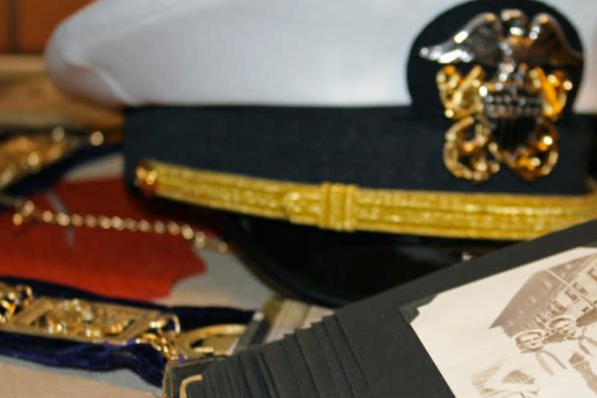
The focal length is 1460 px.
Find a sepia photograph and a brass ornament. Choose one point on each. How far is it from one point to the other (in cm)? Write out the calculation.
Sepia photograph: pixel (596, 374), depth ≈ 42.6 cm
Brass ornament: pixel (503, 95), depth ≈ 53.1 cm
Offset across the image ≈ 9.5 cm
Depth offset = 53.1 - 42.6 = 10.5 cm
Straight-line distance = sqrt(offset across the image^2 + depth offset^2) = sqrt(9.5^2 + 10.5^2) = 14.2 cm
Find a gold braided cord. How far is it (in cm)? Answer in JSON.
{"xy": [375, 204], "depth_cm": 54.5}
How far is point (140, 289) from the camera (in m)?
0.585
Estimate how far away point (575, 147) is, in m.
0.569
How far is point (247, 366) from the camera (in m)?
0.474
